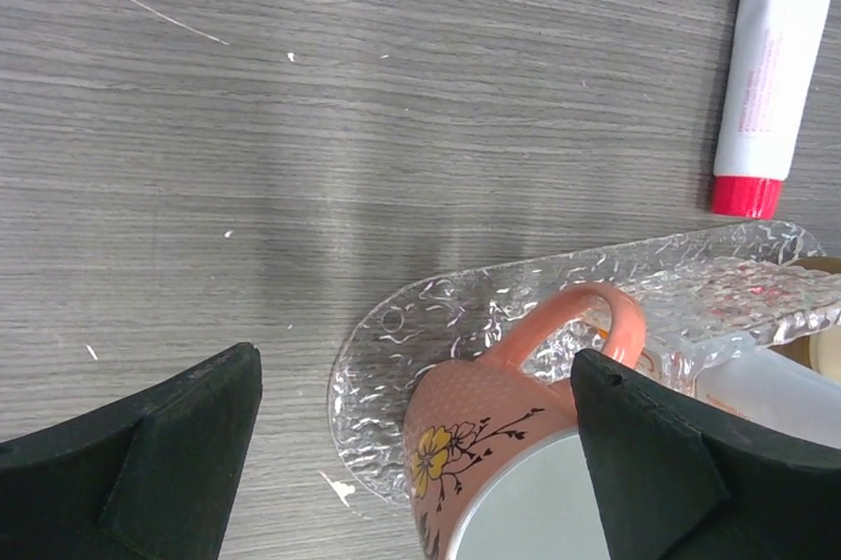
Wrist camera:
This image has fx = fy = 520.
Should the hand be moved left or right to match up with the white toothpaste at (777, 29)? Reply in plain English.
Confirmed: right.
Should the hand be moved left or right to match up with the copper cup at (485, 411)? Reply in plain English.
Right, judging by the image.
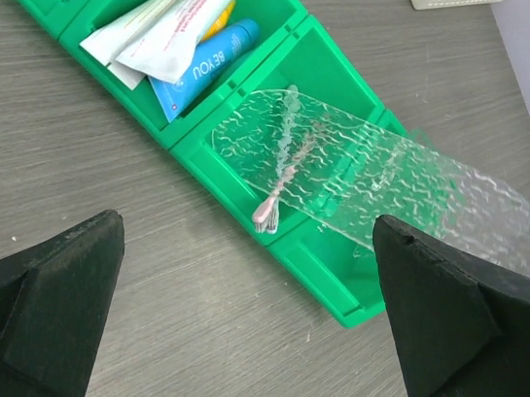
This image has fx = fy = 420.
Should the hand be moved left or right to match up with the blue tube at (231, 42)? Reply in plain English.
Confirmed: left.
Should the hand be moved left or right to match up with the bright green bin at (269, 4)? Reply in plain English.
Right, judging by the image.
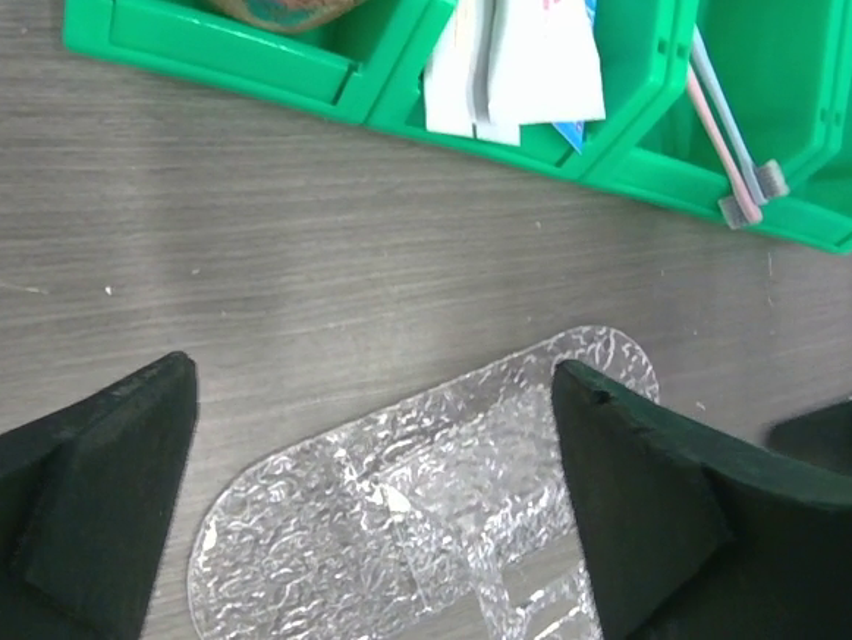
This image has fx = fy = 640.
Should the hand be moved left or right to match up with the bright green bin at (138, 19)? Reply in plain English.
Confirmed: left.
